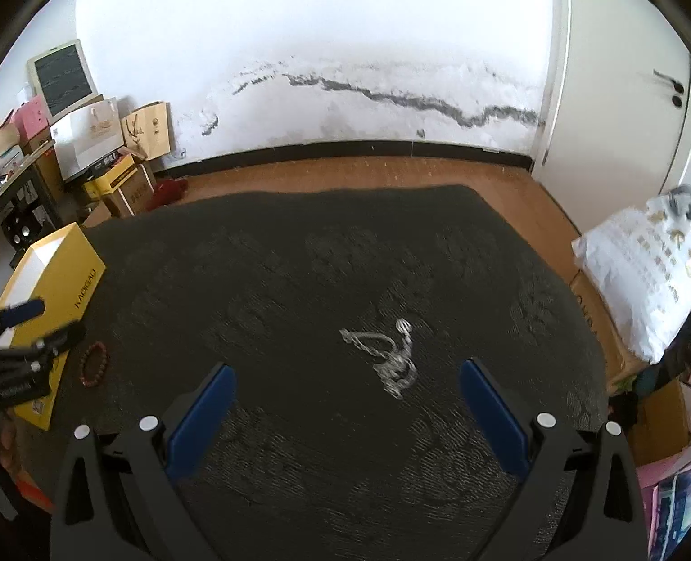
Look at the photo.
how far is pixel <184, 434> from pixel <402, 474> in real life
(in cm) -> 17.3 centimeters
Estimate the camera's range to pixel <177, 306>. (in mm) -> 287 millimeters
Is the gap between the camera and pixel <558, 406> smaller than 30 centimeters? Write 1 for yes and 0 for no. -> 1
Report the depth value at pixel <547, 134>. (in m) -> 1.096 meters
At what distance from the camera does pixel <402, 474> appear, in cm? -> 16.8 centimeters
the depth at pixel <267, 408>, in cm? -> 21.1 centimeters
